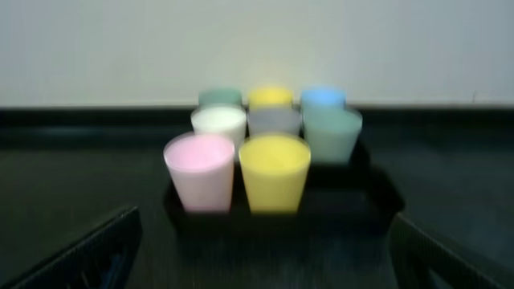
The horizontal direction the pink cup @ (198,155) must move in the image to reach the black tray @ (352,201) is right.
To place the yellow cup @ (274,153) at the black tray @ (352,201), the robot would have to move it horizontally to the right in the image.
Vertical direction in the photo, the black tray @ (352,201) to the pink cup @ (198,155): up.
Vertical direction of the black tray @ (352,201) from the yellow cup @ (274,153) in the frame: down
